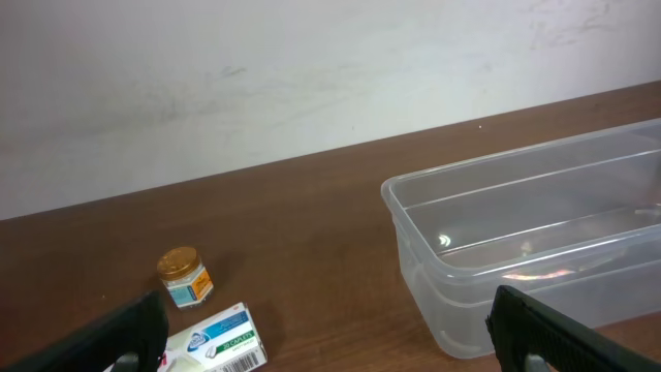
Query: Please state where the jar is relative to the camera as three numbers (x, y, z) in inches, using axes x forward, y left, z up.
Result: (12.4, 5.6, -3.0)
